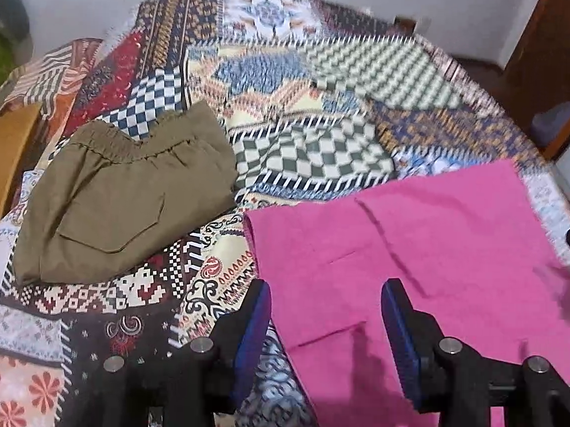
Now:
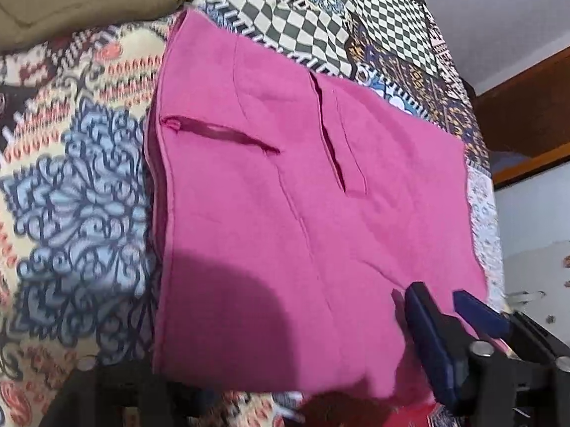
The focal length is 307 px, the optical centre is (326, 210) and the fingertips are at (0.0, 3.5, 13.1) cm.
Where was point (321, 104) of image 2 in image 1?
[383, 233]
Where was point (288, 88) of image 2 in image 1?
[354, 236]
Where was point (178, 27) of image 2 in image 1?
[250, 226]
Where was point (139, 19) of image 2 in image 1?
[211, 219]
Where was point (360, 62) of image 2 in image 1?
[394, 148]
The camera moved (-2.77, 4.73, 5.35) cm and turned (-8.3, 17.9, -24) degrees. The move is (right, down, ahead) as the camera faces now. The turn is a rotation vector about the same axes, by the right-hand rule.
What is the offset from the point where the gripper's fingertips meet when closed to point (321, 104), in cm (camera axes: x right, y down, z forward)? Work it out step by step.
Match in image 1: (383, 233)
Lens distortion: small
Without the rotation = (383, 233) rotated by (8.3, -17.9, 24) degrees = (284, 190)
Shift in y = 190 - 104 = 86 px
Pixels from centre = 190 - 210 = -20 px
Depth = (focal length × move down - pixels from centre × move ahead) / shift = (307 × 4.73 - (-20) × 5.35) / 86 = (1452.11 - (-107)) / 86 = 1559.11 / 86 = 18.1 cm
Right of the camera ≈ -0.3 cm
Down from the camera ≈ -6.5 cm
From the fingertips = (right, down, depth) - fingertips = (-0.3, -6.5, 18.1) - (0.0, 3.5, 13.1) = (-0.3, -10.0, 5.0) cm
Between the fingers? no
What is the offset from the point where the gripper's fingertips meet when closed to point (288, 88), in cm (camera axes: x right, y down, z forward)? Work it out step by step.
Match in image 1: (354, 236)
Lens distortion: too large to triangulate
Depth by eye ≈ 16.7 cm
Right of the camera ≈ -2.2 cm
Down from the camera ≈ -7.1 cm
From the fingertips = (right, down, depth) - fingertips = (-2.2, -7.1, 16.7) - (0.0, 3.5, 13.1) = (-2.2, -10.6, 3.6) cm
Between the fingers? no
